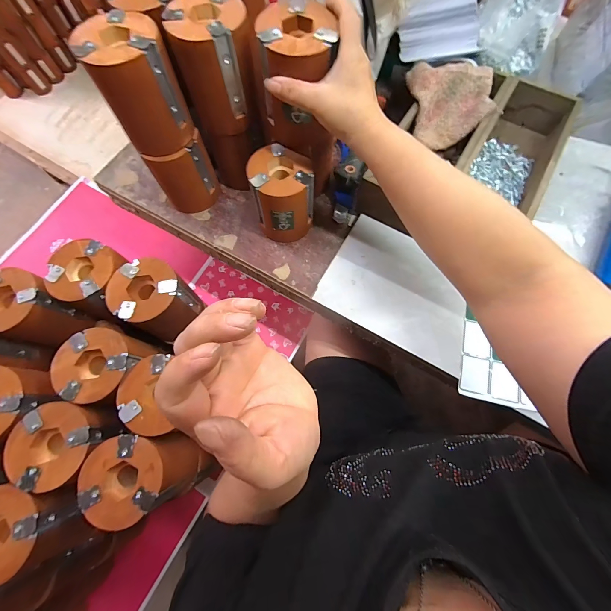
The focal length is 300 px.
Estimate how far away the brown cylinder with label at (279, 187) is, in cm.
38.9
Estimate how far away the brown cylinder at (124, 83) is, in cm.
31.7
